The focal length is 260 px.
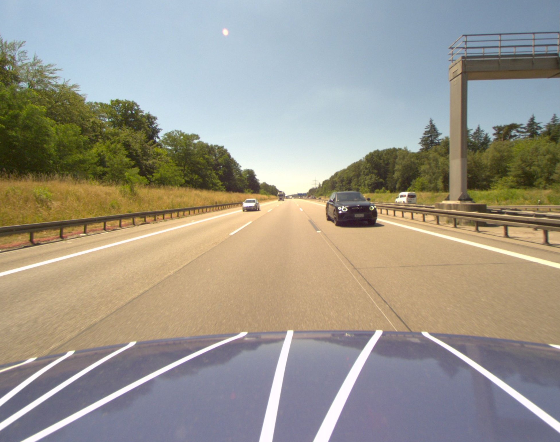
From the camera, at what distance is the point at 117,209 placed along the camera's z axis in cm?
1888

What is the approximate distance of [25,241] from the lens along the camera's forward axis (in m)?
10.9

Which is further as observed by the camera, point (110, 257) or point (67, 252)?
point (67, 252)

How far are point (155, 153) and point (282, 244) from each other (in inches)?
2137

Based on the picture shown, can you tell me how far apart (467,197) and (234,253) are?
1091cm

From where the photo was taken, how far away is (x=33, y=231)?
34.8 feet

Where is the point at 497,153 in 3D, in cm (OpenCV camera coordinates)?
(5153, -1604, 5883)

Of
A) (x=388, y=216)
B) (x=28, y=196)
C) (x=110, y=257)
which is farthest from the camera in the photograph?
(x=388, y=216)

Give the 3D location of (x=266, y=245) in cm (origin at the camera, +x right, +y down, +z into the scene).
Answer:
(-44, 82, 923)

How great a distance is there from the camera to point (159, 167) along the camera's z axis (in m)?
51.2

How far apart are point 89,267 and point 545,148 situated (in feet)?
240

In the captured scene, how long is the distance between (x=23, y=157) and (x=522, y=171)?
257 ft

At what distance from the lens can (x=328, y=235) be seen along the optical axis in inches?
423

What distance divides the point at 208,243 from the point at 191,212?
18103mm

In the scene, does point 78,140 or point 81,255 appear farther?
point 78,140

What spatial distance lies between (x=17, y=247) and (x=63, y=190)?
27.0 feet

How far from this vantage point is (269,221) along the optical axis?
17547mm

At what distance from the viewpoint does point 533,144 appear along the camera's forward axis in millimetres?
53617

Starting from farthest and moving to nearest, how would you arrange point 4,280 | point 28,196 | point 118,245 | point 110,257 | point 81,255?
point 28,196 > point 118,245 > point 81,255 > point 110,257 > point 4,280

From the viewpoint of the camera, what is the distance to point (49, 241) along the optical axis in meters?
11.4

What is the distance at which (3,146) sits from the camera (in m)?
19.7

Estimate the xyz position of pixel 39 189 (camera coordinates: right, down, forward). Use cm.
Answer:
(-1375, -188, 1549)
